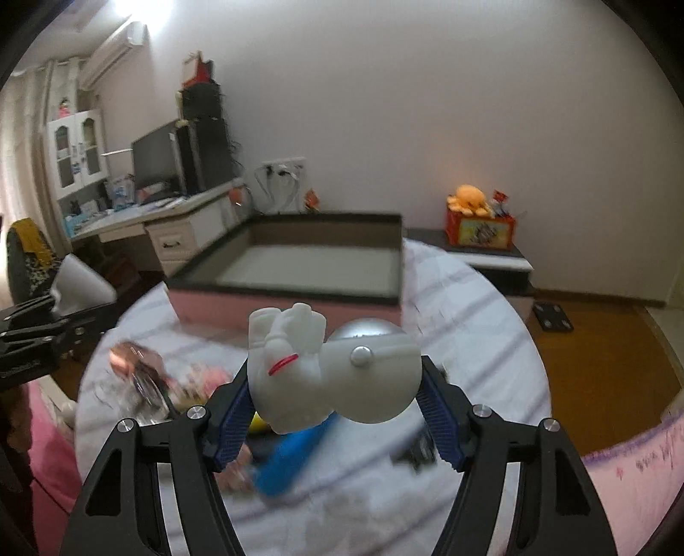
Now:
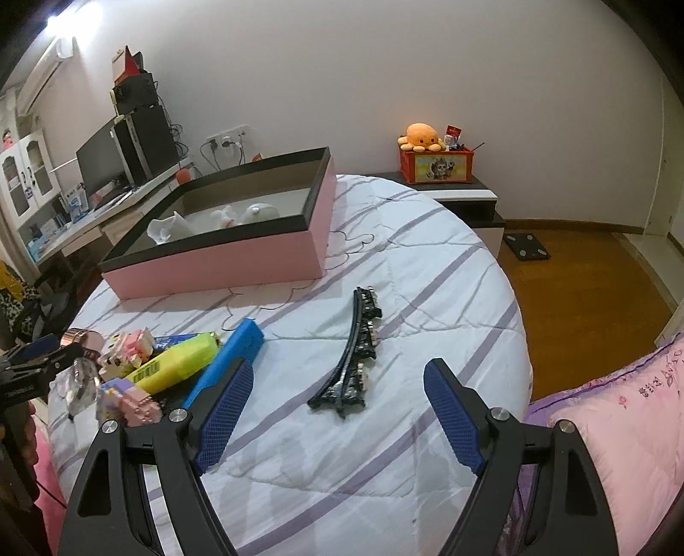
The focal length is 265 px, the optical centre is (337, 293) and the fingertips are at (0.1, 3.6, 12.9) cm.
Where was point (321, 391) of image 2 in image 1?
[401, 448]
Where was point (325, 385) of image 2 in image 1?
[404, 444]
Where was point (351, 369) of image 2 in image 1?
[428, 433]
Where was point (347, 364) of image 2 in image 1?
[425, 429]
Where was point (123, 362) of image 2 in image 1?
[201, 397]
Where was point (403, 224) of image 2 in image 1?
[466, 307]
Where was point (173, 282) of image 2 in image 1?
[244, 321]
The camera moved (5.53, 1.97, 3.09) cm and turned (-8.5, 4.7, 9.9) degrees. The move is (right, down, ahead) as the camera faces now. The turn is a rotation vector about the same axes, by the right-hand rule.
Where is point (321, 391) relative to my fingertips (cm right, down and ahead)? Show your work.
Same point in image 1: (401, 448)
Lens distortion: too large to triangulate
Depth ≈ 13.7 cm
Right of the camera ≈ -0.8 cm
Down from the camera ≈ 5.3 cm
Offset = (right, down, depth) - fingertips = (-0.8, 5.3, 13.7) - (0.1, 3.6, 12.9) = (-0.9, 1.7, 0.8) cm
Between the fingers? no
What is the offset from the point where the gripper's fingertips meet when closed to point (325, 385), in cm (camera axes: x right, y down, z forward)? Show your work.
Same point in image 1: (404, 444)
Lens distortion: too large to triangulate
Depth ≈ 14.0 cm
Right of the camera ≈ -0.7 cm
Down from the camera ≈ 5.1 cm
Offset = (right, down, depth) - fingertips = (-0.7, 5.1, 14.0) - (0.1, 3.6, 12.9) = (-0.8, 1.5, 1.1) cm
Between the fingers? maybe
